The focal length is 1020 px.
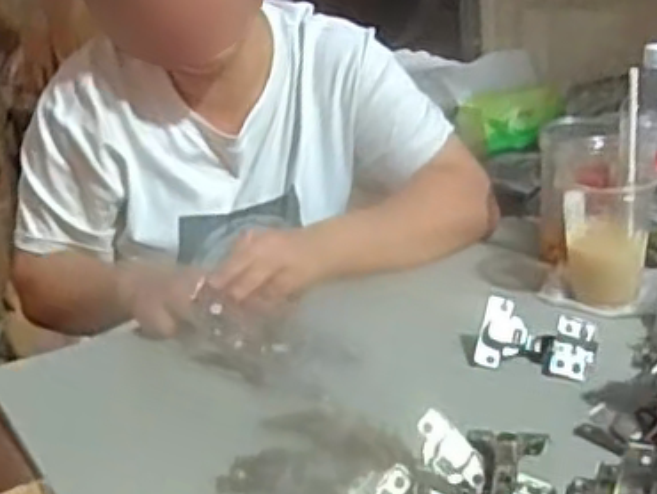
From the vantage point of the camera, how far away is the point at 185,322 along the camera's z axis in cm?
90.2

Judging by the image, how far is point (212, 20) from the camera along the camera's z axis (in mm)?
1045

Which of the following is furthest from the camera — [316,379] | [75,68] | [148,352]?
[75,68]

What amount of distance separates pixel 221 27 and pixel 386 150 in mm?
220

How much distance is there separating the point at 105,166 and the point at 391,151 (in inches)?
11.98

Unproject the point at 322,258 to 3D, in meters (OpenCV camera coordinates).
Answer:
(-0.006, 0.011, 0.964)

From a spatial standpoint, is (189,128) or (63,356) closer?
(63,356)

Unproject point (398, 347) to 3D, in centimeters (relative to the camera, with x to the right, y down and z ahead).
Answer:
(5.9, 8.4, 86.2)

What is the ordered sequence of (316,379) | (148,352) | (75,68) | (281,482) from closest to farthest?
(281,482) < (316,379) < (148,352) < (75,68)

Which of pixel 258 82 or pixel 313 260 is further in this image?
pixel 258 82

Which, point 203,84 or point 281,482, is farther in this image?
point 203,84

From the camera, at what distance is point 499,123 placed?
1.293 meters

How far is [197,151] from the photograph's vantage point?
1102 mm

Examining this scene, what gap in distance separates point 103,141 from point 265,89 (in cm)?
18.2

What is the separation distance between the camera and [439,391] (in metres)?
0.783

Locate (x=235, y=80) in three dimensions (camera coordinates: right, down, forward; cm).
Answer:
(-10.0, -17.8, 108.3)

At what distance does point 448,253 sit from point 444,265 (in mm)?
16

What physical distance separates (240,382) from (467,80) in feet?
2.209

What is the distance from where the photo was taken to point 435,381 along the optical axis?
0.798 meters

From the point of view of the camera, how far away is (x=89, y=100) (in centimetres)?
105.6

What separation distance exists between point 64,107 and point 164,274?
0.801 ft

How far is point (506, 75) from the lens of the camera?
1359 millimetres

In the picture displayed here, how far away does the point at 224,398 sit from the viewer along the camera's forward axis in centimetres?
80.4
